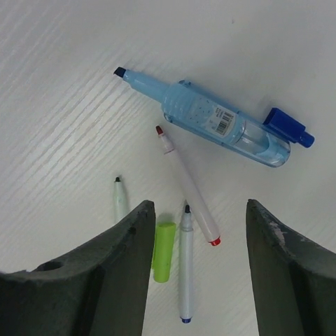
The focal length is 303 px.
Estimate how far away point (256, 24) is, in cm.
18.3
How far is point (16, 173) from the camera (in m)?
0.18
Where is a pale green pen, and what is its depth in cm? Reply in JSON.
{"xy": [121, 200], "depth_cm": 19.2}
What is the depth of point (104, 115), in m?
0.18
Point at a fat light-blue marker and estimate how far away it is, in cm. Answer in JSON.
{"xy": [211, 118], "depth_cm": 17.9}
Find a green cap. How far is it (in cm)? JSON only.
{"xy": [163, 241], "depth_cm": 19.7}
